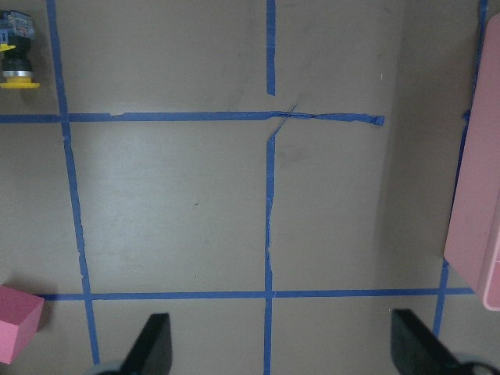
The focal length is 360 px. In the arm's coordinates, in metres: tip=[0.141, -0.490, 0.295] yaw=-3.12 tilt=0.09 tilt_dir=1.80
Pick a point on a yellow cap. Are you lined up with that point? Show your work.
Yellow cap: at (14, 82)
Where the gripper would land: (258, 188)
Error right in the image ≈ -0.261 m
Error up in the image ≈ 0.133 m
Image right, in the arm's axes = (cos(yaw), sin(yaw)) = (cos(-3.12), sin(-3.12)) = (-1.000, -0.022)
Image up, in the arm's axes = (-sin(yaw), cos(yaw)) = (0.022, -1.000)
Move = error right × image right + error up × image up = -0.261 × (-1.000, -0.022) + 0.133 × (0.022, -1.000) = (0.264, -0.127) m
Goal = tip + move = (0.141, -0.490) + (0.264, -0.127) = (0.405, -0.617) m
Distance to move = √(0.264² + (-0.127)²) = 0.293 m
Lined up (within 0.02 m)? 0.293 ≥ 0.02, so no
